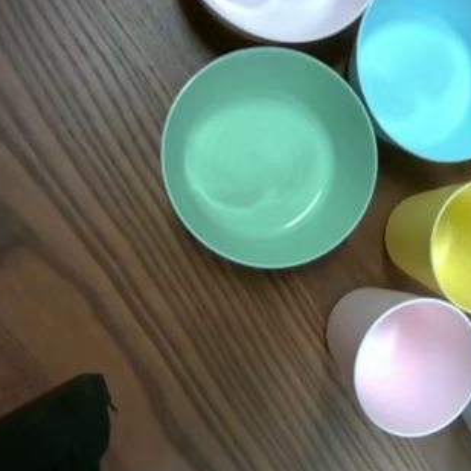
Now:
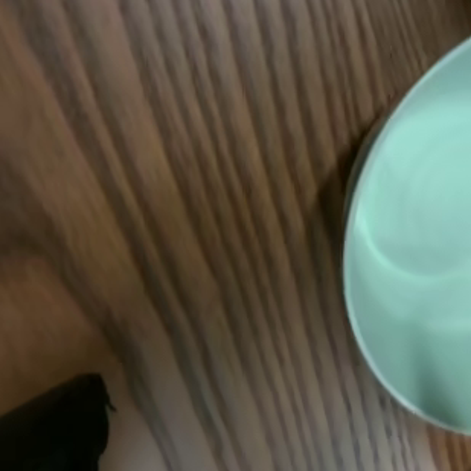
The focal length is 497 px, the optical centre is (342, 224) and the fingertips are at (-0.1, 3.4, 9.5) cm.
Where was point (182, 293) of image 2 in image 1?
[110, 251]
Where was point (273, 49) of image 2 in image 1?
[122, 110]
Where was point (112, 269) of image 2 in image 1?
[66, 243]
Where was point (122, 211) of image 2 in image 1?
[63, 209]
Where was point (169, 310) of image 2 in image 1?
[106, 262]
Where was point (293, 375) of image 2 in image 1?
[188, 287]
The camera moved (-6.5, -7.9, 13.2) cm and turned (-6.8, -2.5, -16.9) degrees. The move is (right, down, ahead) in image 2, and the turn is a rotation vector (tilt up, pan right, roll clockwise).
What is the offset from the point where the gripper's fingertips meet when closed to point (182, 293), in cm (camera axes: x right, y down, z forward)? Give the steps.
In image 1: (110, 251)
Lens distortion: small
Without the rotation = (110, 251) rotated by (6.8, 2.5, 16.9) degrees = (145, 128)
Parallax in y = 128 - 293 = -165 px
Pixels from centre = 128 - 224 = -96 px
Depth = (focal length * move down - pixels from centre * move ahead) / parallax = (497 * (-7.9) - (-96) * 13.2) / (-165) = (-3926.3 - (-1267.2)) / (-165) = -2659.1 / (-165) = 16.1 cm
Right of the camera = (x - centre x) * depth / focal length = (182 - 342) * 16.1 / 497 = -5.2 cm
Down from the camera = (y - centre y) * depth / focal length = (293 - 224) * 16.1 / 497 = 2.2 cm
Offset = (right, down, depth) - fingertips = (-5.2, 2.2, 16.1) - (-0.1, 3.4, 9.5) = (-5.1, -1.2, 6.6) cm
Is that point where the fingertips would close? no
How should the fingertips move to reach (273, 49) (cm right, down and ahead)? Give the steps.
In image 1: (122, 110)
Lens distortion: small
Without the rotation = (122, 110) rotated by (6.8, 2.5, 16.9) degrees = (191, -9)
Parallax in x = 191 - 273 = -82 px
Pixels from centre = 191 - 342 = -151 px
Depth = (focal length * move right - pixels from centre * move ahead) / parallax = (497 * (-6.5) - (-151) * 13.2) / (-82) = (-3230.5 - (-1993.2)) / (-82) = -1237.3 / (-82) = 15.1 cm
Right of the camera = (x - centre x) * depth / focal length = (273 - 342) * 15.1 / 497 = -2.1 cm
Down from the camera = (y - centre y) * depth / focal length = (49 - 224) * 15.1 / 497 = -5.3 cm
Offset = (right, down, depth) - fingertips = (-2.1, -5.3, 15.1) - (-0.1, 3.4, 9.5) = (-2.0, -8.7, 5.6) cm
Is that point where the fingertips would close? no
